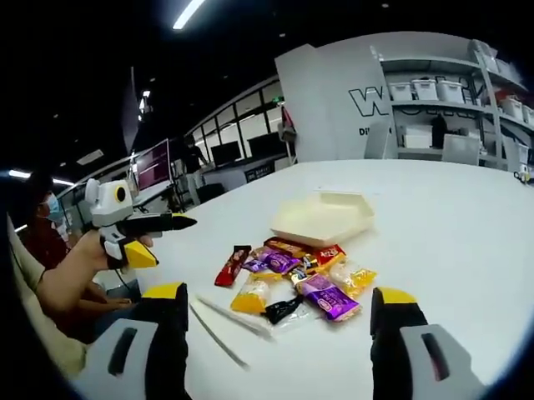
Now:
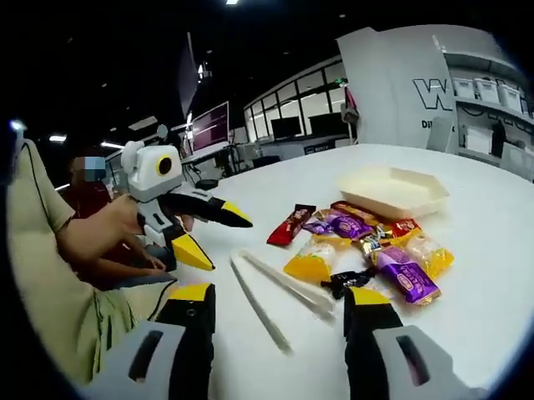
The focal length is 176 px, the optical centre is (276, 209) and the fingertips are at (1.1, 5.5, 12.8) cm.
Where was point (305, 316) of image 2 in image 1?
[253, 340]
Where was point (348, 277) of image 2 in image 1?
[280, 306]
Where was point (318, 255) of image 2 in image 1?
[253, 292]
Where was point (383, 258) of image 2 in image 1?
[306, 288]
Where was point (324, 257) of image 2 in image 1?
[258, 293]
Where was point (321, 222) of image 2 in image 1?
[256, 261]
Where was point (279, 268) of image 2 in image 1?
[226, 306]
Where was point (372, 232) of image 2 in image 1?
[300, 263]
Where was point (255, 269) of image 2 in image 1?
[209, 308]
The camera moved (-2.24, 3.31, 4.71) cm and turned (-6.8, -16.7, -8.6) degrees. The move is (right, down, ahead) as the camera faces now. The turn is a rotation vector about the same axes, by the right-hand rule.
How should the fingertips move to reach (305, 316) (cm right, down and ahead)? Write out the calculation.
Same point in image 1: (253, 340)
Lens distortion: too large to triangulate
Estimated depth ≈ 12.5 cm
Right of the camera ≈ 2.4 cm
Down from the camera ≈ 8.9 cm
Offset = (right, down, depth) − fingertips = (2.4, 8.9, 12.5) − (1.1, 5.5, 12.8) = (1.3, 3.4, -0.3) cm
Between the fingers? no
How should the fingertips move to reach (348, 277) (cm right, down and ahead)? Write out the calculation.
Same point in image 1: (280, 306)
Lens distortion: too large to triangulate
Estimated depth ≈ 14.0 cm
Right of the camera ≈ 6.4 cm
Down from the camera ≈ 6.1 cm
Offset = (right, down, depth) − fingertips = (6.4, 6.1, 14.0) − (1.1, 5.5, 12.8) = (5.3, 0.6, 1.2) cm
Between the fingers? no
